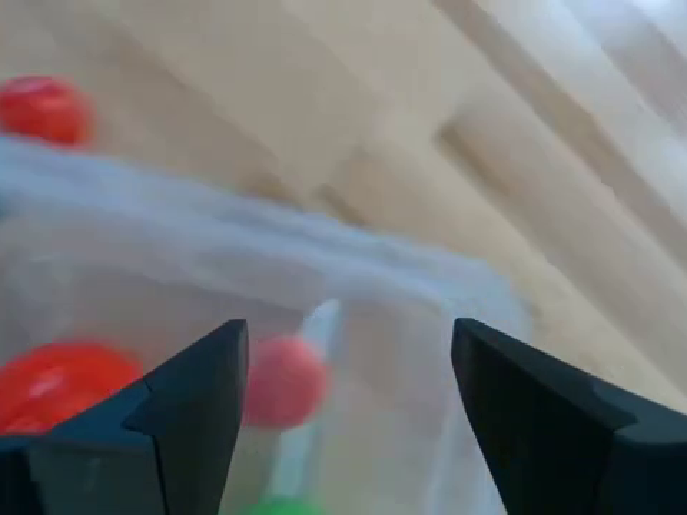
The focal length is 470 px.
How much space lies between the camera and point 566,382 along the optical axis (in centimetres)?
7.5

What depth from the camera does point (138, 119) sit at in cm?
15.0

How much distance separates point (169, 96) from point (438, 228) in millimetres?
111

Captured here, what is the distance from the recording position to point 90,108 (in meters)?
0.145

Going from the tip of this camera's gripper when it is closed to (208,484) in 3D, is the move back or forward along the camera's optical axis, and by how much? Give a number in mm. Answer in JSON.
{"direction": "back", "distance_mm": 33}

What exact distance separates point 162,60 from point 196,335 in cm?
9.4

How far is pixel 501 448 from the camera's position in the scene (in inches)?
3.38

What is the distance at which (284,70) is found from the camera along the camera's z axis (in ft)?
0.545

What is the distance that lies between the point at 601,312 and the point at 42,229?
0.747 ft

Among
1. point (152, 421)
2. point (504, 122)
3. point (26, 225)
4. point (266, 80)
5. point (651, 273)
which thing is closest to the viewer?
point (152, 421)

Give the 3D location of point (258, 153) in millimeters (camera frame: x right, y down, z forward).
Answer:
(-31, -37, 164)

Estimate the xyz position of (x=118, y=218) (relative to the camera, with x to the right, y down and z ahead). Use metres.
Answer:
(-0.075, -0.013, 0.147)

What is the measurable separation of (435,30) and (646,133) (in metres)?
0.113

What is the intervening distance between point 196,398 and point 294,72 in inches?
5.20

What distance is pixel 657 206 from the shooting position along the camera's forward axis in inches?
8.90

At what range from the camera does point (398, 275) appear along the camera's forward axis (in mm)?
178

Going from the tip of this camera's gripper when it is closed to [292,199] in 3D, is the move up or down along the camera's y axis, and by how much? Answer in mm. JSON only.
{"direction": "up", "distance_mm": 40}

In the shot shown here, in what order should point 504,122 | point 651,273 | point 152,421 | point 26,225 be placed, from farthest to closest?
point 651,273, point 504,122, point 26,225, point 152,421

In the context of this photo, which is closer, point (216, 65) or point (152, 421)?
point (152, 421)

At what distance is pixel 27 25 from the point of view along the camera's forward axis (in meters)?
0.138

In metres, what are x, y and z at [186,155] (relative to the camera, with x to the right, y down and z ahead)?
(-0.054, -0.035, 0.155)

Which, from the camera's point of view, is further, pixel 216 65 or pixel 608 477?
pixel 216 65

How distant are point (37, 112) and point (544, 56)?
0.195m

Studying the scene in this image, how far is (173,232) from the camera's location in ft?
0.503

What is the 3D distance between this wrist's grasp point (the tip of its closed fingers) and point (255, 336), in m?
0.063

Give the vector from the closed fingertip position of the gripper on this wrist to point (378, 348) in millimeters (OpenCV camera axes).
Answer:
(11, 15, 66)

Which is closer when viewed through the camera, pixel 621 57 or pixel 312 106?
pixel 312 106
